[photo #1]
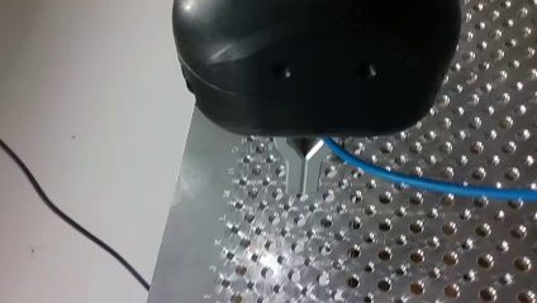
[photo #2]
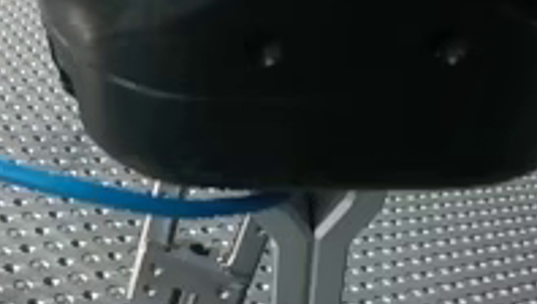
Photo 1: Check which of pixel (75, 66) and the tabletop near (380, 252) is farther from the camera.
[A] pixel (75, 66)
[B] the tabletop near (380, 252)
[A] pixel (75, 66)
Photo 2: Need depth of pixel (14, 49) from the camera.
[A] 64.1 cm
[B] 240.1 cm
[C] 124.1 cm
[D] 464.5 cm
[A] 64.1 cm
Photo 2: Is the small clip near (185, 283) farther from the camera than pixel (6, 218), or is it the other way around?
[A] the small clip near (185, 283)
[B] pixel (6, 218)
[B] pixel (6, 218)
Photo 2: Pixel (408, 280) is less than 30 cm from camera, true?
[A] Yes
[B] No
[B] No
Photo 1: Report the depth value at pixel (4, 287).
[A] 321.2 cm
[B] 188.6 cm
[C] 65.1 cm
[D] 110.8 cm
[D] 110.8 cm
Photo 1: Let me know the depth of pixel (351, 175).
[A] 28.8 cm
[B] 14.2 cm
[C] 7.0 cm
[A] 28.8 cm
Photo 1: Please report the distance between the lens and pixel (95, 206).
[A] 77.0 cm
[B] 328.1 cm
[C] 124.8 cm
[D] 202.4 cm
[C] 124.8 cm
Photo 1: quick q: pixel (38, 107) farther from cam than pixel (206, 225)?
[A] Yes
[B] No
[A] Yes
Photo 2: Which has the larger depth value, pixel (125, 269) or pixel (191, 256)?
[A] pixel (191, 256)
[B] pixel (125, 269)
[B] pixel (125, 269)
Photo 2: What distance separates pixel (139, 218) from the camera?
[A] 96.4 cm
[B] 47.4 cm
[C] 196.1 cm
[B] 47.4 cm
